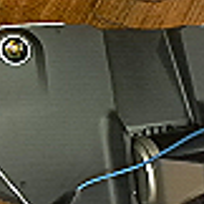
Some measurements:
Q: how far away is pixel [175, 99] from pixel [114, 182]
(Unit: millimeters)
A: 234
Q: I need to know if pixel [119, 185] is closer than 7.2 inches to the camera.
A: No.
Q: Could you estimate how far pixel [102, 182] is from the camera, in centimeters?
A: 40.3
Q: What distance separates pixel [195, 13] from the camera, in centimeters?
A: 89.1
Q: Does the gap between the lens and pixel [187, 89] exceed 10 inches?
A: Yes.
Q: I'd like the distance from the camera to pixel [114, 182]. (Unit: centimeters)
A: 40.6
